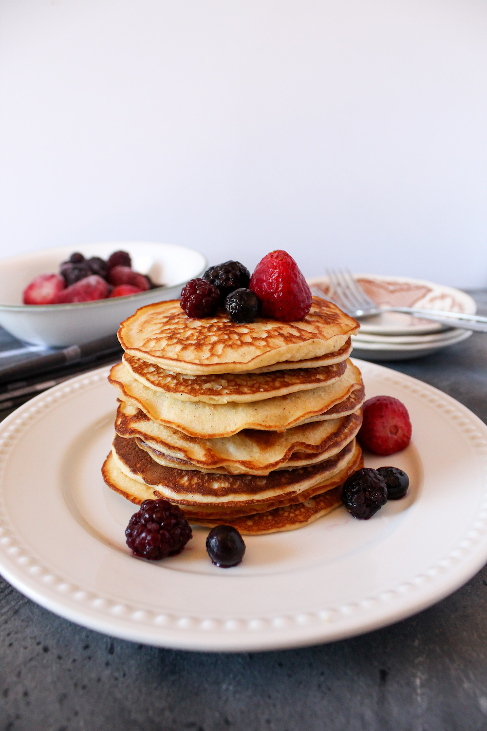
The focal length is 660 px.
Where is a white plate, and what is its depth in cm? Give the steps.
Pixel: (407, 299)
Edges: (307, 280), (475, 309)
Apparent span = √((475 − 307)² + (309 − 280)²) = 170 px
Real span ≈ 14.2 cm
Depth = focal length × real span ÷ apparent span = 660 × 14.2 ÷ 170 = 55.1 cm
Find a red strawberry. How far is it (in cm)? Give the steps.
Pixel: (281, 287)
Edges: (266, 255), (295, 319)
Apparent span = √((295 − 266)² + (319 − 255)²) = 70 px
Real span ≈ 3.4 cm
Depth = focal length × real span ÷ apparent span = 660 × 3.4 ÷ 70 = 32.1 cm
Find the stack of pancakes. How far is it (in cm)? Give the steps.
Pixel: (236, 416)
Edges: (118, 409), (359, 422)
Apparent span = √((359 − 118)² + (422 − 409)²) = 241 px
Real span ≈ 11.2 cm
Depth = focal length × real span ÷ apparent span = 660 × 11.2 ÷ 241 = 30.7 cm
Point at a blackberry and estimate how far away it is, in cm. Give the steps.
Pixel: (158, 530)
Edges: (127, 539), (187, 521)
Apparent span = √((187 − 127)² + (539 − 521)²) = 63 px
Real span ≈ 2.6 cm
Depth = focal length × real span ÷ apparent span = 660 × 2.6 ÷ 63 = 27.2 cm
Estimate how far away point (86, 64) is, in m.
0.68
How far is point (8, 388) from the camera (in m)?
0.43
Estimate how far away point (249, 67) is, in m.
0.68
